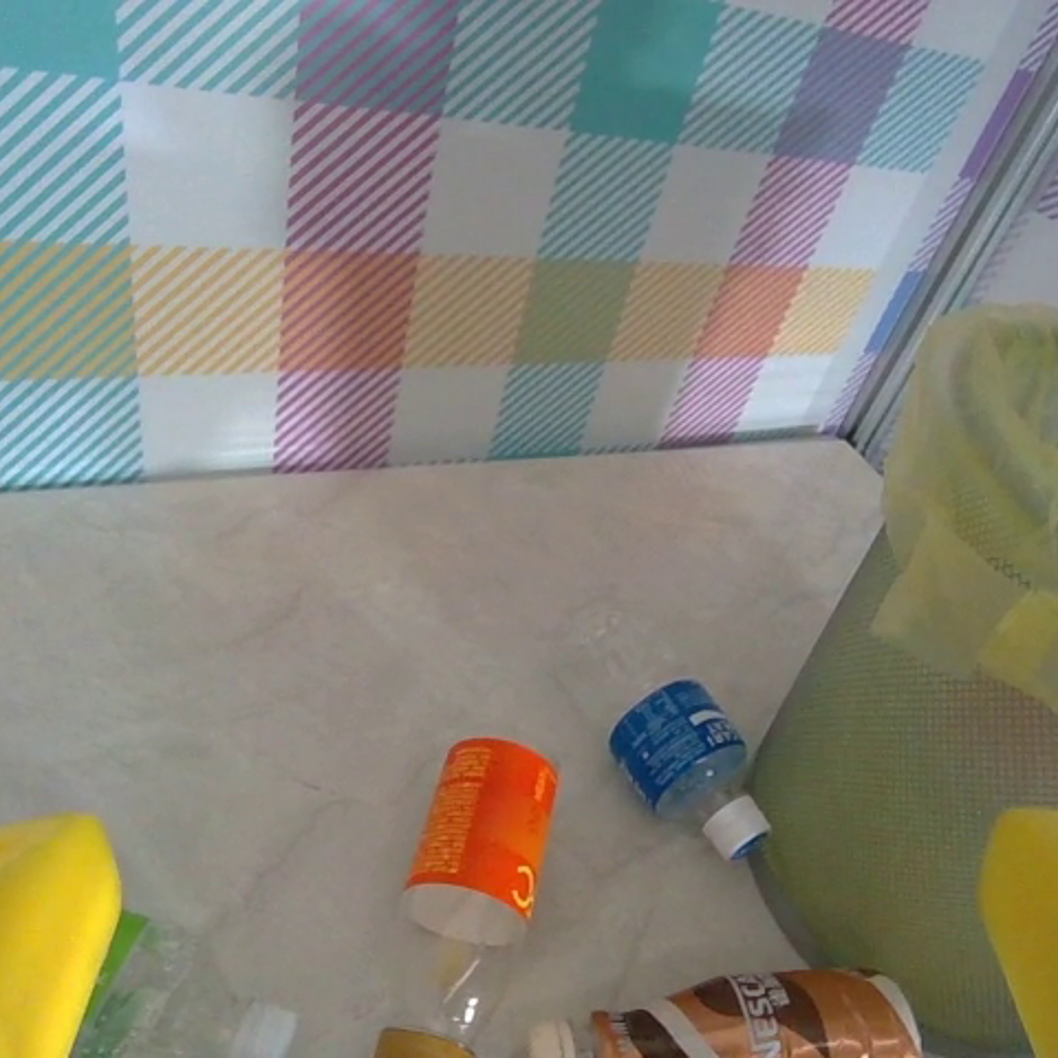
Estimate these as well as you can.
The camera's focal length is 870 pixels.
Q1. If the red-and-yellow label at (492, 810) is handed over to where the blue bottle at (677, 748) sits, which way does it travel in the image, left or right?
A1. Right.

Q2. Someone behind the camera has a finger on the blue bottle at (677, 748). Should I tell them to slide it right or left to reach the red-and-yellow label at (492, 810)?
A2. Left.

